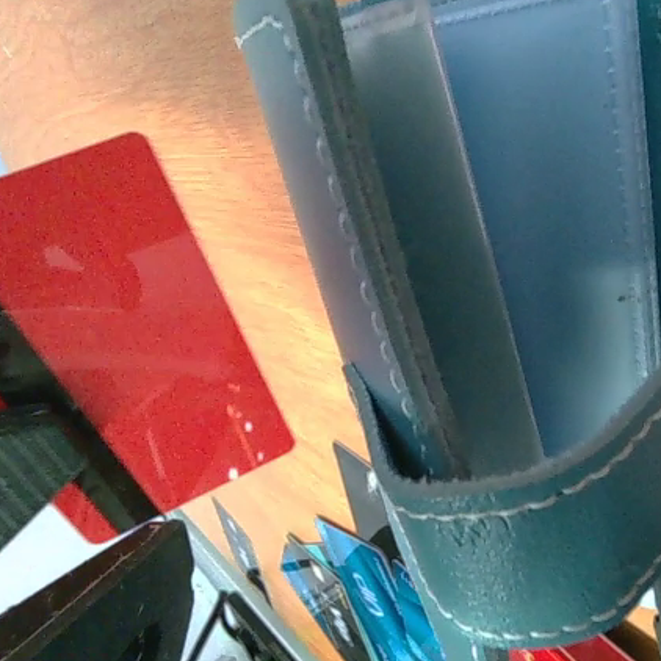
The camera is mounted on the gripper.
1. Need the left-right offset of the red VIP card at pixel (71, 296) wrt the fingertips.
About 6.6 cm to the left, I think.
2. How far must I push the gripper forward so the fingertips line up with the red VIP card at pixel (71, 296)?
3.5 cm in the pointing direction.
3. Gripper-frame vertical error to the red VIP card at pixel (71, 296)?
Jog 2.8 cm up.
